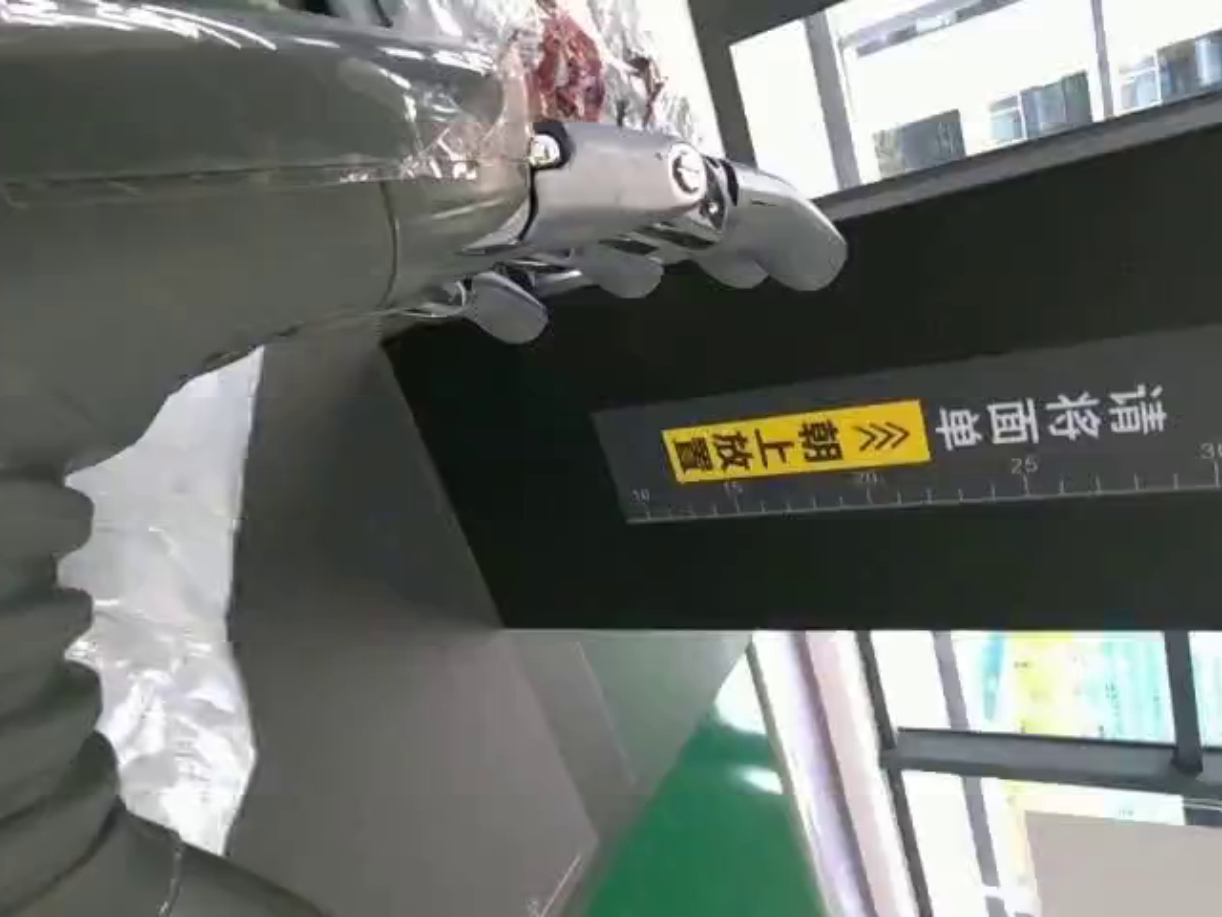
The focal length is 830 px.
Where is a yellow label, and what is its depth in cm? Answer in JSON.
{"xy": [852, 438], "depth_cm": 25.4}
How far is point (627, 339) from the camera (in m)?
0.276
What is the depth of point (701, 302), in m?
0.258
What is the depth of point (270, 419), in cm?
27.7
